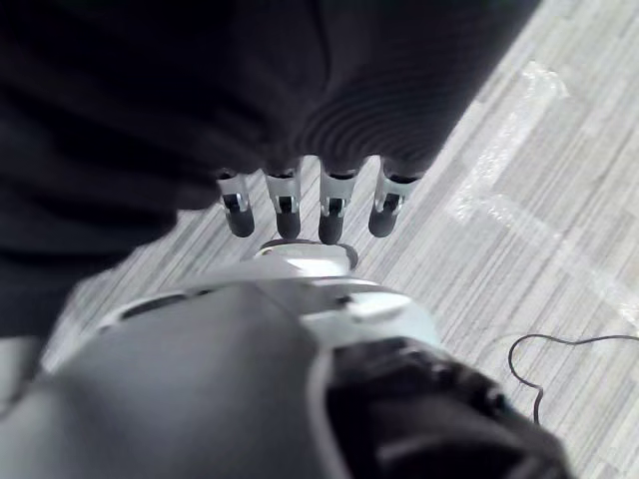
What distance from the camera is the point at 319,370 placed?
0.125 m

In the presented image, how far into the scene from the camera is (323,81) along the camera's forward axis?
0.071 meters

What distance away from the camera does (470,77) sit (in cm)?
7.0

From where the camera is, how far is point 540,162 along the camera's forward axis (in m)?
0.609

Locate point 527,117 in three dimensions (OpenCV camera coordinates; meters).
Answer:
(0.432, -0.267, 0.607)

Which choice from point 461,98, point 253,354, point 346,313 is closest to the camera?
point 461,98

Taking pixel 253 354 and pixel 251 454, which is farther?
pixel 253 354

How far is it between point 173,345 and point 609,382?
2.734 ft

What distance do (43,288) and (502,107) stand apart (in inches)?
29.45

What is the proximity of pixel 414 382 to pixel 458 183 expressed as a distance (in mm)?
572

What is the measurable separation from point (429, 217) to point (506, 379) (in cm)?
34.5

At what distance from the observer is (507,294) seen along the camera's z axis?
60.7cm

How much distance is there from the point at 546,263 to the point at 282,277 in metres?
0.622

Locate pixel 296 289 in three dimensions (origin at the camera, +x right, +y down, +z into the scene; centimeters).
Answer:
(-0.5, 2.2, 19.9)

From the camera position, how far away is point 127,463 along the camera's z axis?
0.293 ft

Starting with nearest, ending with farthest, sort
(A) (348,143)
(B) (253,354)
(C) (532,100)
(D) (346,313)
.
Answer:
(A) (348,143)
(B) (253,354)
(D) (346,313)
(C) (532,100)

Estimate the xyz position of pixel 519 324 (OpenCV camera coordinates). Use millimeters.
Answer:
(414, 134, 606)

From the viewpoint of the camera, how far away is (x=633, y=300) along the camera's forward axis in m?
0.610

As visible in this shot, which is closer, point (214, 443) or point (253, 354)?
point (214, 443)

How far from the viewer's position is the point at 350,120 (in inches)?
3.41

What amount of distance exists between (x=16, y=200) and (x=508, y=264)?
2.316 feet

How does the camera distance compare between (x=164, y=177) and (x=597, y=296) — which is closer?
(x=164, y=177)

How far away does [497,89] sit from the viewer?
0.606 meters
